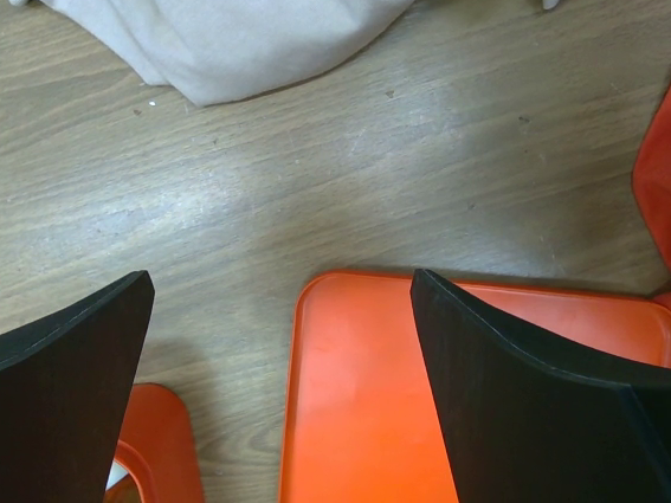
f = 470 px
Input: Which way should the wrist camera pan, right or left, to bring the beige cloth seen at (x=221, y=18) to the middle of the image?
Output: left
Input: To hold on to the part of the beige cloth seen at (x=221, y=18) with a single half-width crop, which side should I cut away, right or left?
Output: right
